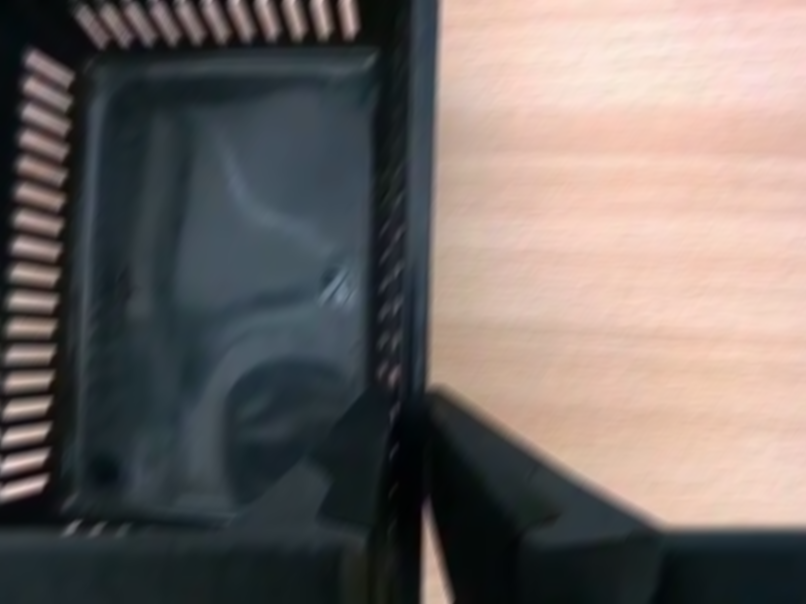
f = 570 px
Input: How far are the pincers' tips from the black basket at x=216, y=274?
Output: My estimate: 0.083 m.
